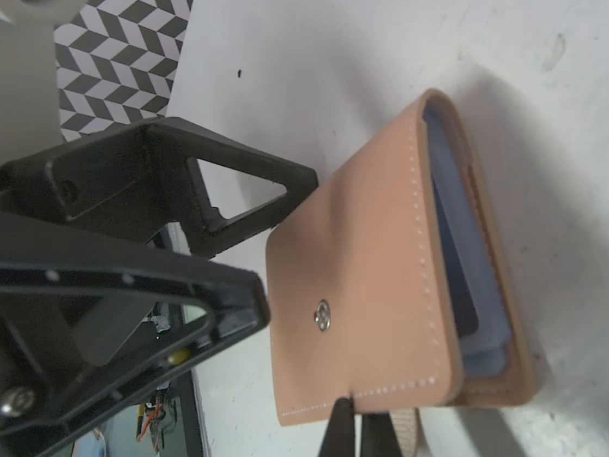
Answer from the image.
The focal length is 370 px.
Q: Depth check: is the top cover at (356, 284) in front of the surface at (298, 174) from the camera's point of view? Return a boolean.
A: true
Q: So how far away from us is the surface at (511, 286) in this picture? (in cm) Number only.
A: 8.9
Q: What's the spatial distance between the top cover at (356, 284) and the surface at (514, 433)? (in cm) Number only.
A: 5.1
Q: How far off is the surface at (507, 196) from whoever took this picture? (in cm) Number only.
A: 8.8
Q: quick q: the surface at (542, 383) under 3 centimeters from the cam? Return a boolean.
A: false
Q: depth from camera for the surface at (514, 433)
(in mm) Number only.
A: 91
